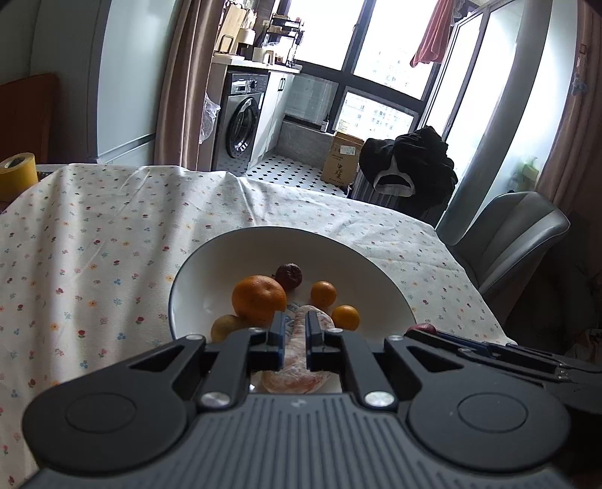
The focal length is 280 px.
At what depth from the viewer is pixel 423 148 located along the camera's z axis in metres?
1.047

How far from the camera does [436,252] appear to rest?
1.432ft

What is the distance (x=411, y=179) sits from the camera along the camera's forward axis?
43.01 inches

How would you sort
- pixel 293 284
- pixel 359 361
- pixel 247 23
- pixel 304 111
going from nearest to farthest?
pixel 359 361 < pixel 293 284 < pixel 247 23 < pixel 304 111

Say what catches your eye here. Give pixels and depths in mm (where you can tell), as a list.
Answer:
- wrinkled dark brown fruit (288,275): 261 mm
- yellow-green fruit (225,327)
- wide white ceramic bowl (376,272): 283 mm
- flower-print tablecloth (93,240): 254 mm

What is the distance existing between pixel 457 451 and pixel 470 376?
29 mm

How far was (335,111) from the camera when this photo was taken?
2.525 m

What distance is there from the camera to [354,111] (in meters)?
2.533

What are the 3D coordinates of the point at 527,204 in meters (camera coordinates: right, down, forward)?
(0.950, -0.192, 0.849)

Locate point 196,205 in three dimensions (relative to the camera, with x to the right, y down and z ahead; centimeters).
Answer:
(-13.3, -6.1, 35.2)

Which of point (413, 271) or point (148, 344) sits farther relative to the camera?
point (413, 271)

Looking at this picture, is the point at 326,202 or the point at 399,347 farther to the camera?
the point at 326,202

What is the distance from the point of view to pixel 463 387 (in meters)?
0.057

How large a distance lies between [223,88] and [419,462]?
166.5 centimetres

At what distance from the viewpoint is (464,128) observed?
1.402m

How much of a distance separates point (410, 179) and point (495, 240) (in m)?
0.458

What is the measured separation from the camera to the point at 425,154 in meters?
1.049

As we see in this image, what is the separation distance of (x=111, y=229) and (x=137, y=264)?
7.4 cm
